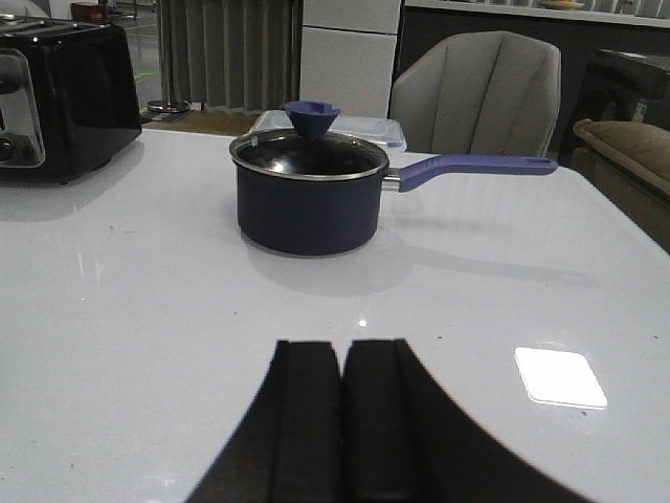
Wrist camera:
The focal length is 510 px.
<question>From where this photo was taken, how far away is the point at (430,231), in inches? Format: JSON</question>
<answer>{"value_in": 24.2}</answer>
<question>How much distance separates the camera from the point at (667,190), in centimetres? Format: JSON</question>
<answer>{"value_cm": 120.3}</answer>
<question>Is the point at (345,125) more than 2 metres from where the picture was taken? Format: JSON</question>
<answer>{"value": false}</answer>
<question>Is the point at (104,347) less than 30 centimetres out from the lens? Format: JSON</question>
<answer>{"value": false}</answer>
